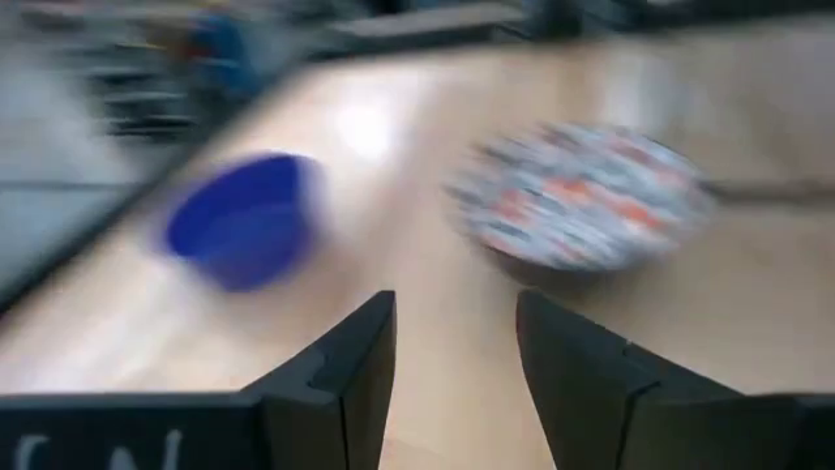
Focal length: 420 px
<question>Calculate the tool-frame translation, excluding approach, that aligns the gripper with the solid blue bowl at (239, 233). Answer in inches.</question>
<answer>left by 6.3, then down by 2.3</answer>
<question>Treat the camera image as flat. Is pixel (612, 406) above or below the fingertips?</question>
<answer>below</answer>
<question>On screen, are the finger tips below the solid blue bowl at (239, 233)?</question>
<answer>yes</answer>
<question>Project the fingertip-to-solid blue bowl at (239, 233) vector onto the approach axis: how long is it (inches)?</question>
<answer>9.1</answer>
